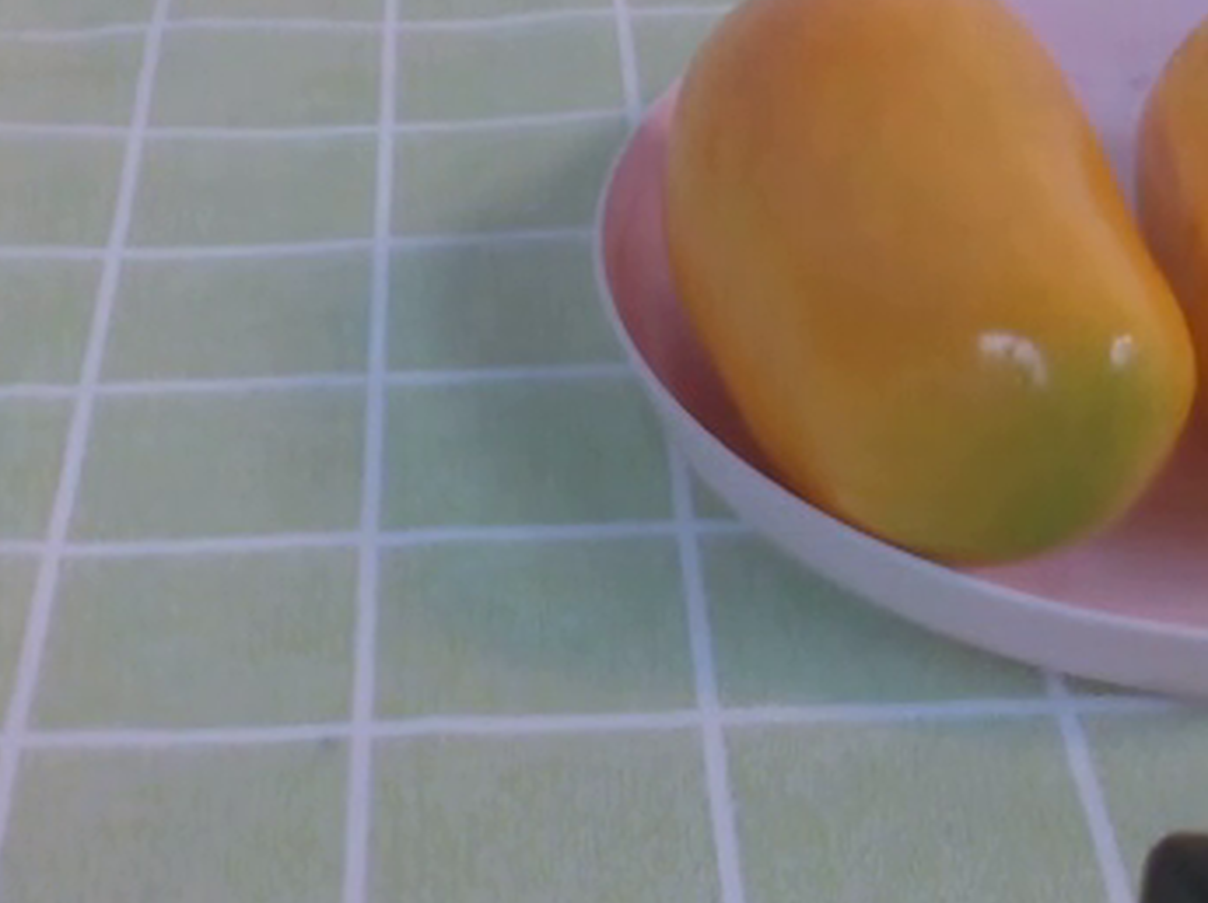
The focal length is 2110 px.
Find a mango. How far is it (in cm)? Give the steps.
Pixel: (926, 299)
Edges: (716, 366), (1111, 169)
Size in pixels = √((1111 − 716)² + (366 − 169)²) = 441 px
Physical size ≈ 5.9 cm
Depth = focal length × physical size ÷ size in pixels = 2110 × 5.9 ÷ 441 = 28.2 cm
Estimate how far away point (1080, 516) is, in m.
0.28
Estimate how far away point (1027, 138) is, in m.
0.29
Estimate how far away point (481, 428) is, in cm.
33.9
